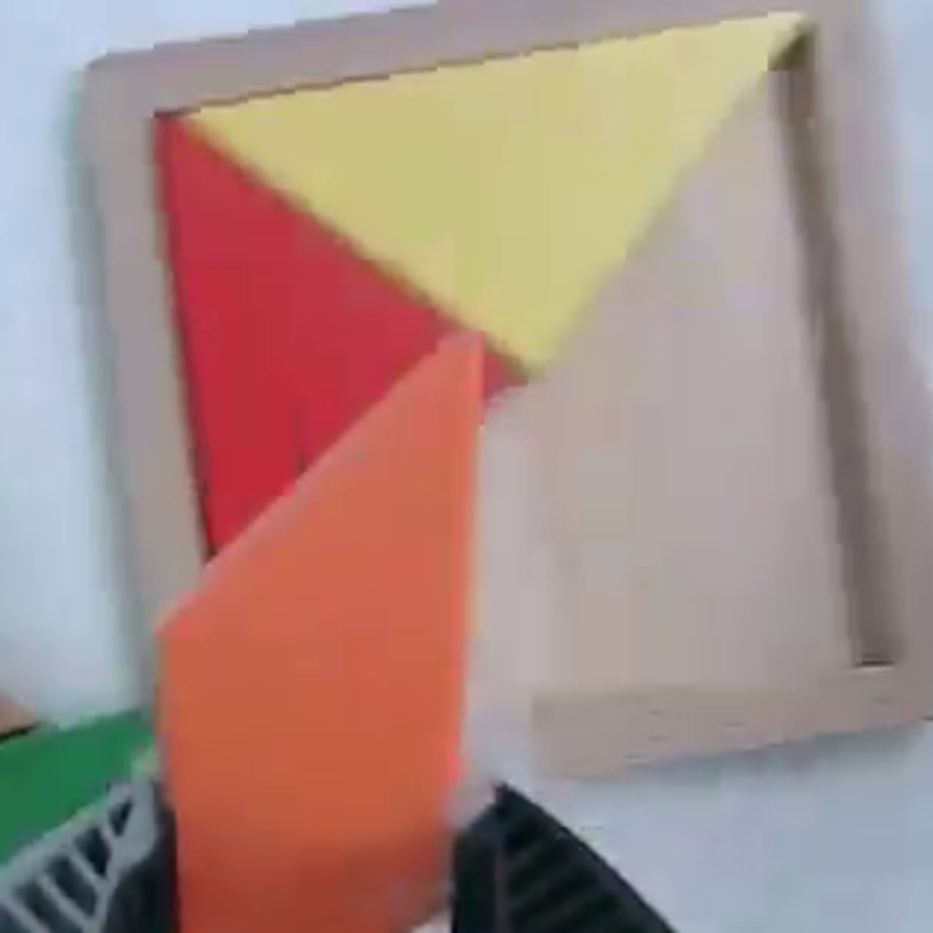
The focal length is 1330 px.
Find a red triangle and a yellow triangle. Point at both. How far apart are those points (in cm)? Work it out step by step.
Red triangle: at (284, 352), depth ~ 20.3 cm
Yellow triangle: at (518, 146), depth ~ 20.4 cm
Gap in the image plane ~ 4.8 cm
Depth gap = 20.4 - 20.3 = 0.1 cm
Total distance = sqrt(gap in the image plane**2 + depth gap**2) = sqrt(4.8**2 + 0.1**2) = 4.8 cm
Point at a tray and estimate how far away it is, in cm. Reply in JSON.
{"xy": [896, 476], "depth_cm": 20.1}
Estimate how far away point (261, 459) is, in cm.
20.2
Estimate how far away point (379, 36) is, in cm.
20.7
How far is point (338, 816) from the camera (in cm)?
11.6
